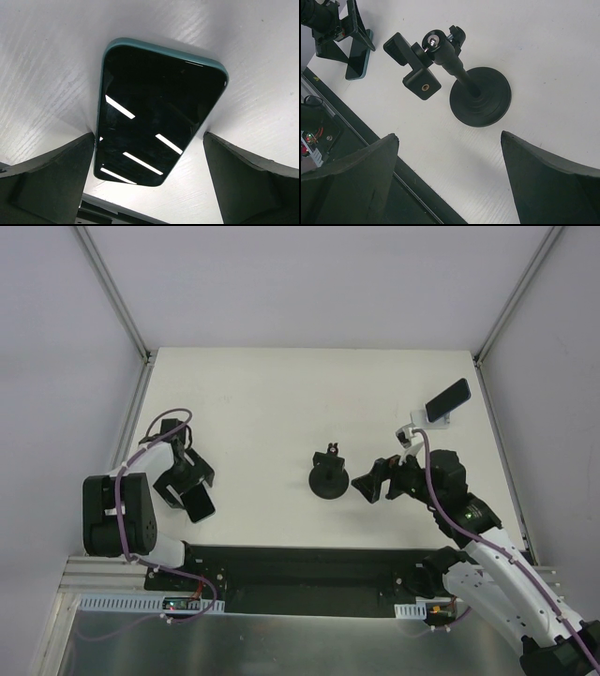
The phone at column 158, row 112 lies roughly 0.039 m from the fingertips.
